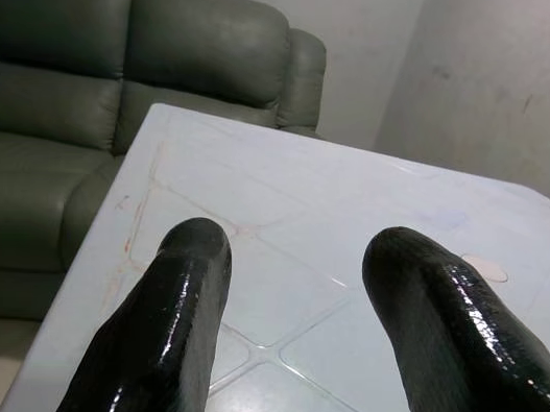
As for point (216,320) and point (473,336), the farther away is point (216,320).
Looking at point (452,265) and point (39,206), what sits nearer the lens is point (452,265).
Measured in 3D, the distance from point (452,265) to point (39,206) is 35.7 in.
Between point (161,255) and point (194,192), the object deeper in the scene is point (194,192).
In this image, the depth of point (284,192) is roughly 19.4 in.
